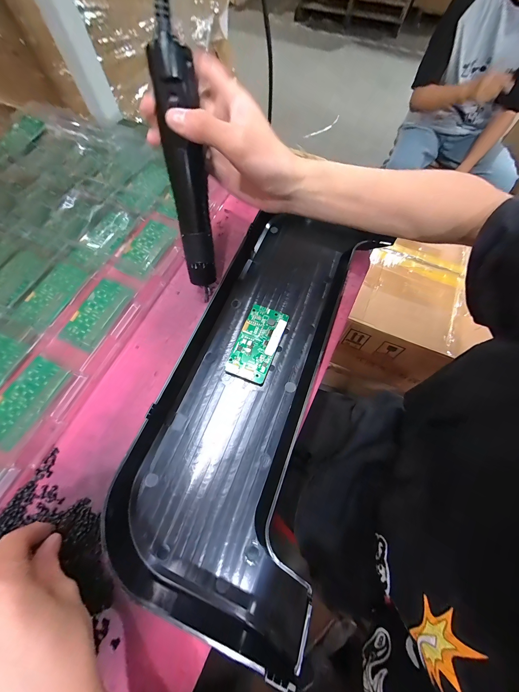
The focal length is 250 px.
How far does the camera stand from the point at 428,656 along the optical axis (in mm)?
197

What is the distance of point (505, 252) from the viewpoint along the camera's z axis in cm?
23.9

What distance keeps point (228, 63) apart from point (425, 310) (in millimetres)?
1522

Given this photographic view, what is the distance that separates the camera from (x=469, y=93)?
2.573 feet

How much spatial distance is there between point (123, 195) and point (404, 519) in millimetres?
585

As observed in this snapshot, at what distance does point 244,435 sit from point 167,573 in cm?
13.3

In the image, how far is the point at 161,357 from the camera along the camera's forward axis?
0.309m

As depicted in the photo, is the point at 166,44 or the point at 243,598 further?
the point at 243,598

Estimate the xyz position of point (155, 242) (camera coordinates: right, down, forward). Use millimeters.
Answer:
(-148, -147, 363)

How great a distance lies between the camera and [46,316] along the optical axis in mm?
321

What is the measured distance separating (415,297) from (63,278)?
0.733 meters

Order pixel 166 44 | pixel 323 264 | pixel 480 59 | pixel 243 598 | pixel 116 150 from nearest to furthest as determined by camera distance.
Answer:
pixel 166 44 < pixel 243 598 < pixel 323 264 < pixel 116 150 < pixel 480 59

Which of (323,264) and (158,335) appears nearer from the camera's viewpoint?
(158,335)

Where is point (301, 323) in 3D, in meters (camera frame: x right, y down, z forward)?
(0.054, -0.028, 0.322)

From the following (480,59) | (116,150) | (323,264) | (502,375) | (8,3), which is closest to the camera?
(502,375)

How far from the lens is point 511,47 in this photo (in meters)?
0.799

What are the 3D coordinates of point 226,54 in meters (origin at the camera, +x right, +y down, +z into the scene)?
(-0.150, -1.342, 1.168)

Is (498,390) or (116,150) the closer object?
(498,390)

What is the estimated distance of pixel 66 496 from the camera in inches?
9.88

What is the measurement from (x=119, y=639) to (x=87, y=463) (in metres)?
0.146

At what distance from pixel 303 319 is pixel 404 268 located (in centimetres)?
51.9

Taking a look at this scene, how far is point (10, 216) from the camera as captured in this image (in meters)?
0.395

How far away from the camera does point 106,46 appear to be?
788 mm
